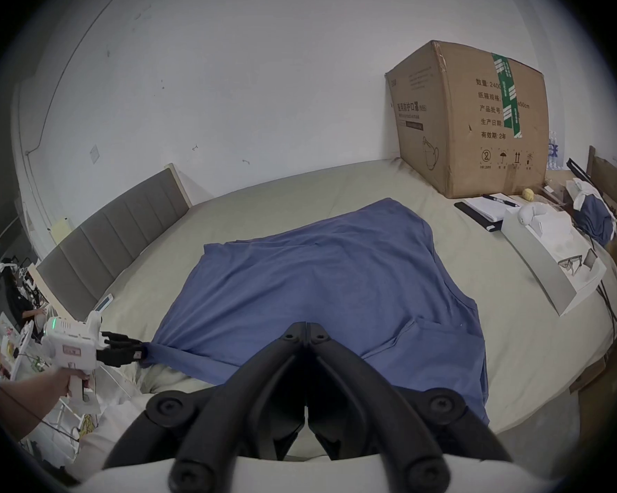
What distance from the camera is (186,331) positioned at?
341 millimetres

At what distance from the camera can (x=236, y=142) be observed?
1.061 meters

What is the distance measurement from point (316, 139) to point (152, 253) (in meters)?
1.078

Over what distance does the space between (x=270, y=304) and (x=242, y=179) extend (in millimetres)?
1074

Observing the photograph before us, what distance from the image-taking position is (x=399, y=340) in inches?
9.99

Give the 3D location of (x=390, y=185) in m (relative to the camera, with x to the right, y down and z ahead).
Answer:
(0.314, -0.232, 0.689)

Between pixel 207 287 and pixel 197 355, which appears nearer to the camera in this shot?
pixel 197 355

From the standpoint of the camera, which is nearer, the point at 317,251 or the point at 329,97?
the point at 317,251

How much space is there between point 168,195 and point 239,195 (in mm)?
576

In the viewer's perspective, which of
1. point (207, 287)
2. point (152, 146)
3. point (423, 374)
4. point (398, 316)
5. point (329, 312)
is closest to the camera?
point (423, 374)

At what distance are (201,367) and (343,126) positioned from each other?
1.175 meters

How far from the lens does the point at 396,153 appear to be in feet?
3.288

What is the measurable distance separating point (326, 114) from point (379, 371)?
113.7 cm

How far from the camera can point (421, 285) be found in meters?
0.317

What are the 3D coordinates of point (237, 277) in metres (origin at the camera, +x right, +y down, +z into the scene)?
(-0.174, 0.077, 0.463)

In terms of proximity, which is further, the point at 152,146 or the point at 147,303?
the point at 152,146

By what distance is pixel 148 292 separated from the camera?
20.31 inches

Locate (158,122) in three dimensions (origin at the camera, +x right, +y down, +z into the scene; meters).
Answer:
(-1.086, -0.896, 0.963)

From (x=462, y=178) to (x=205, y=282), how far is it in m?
0.823

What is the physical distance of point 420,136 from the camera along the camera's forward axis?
0.628 metres

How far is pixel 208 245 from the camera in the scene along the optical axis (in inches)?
24.54

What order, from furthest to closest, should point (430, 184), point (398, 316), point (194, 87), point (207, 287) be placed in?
point (194, 87)
point (430, 184)
point (207, 287)
point (398, 316)

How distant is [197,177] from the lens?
1229mm
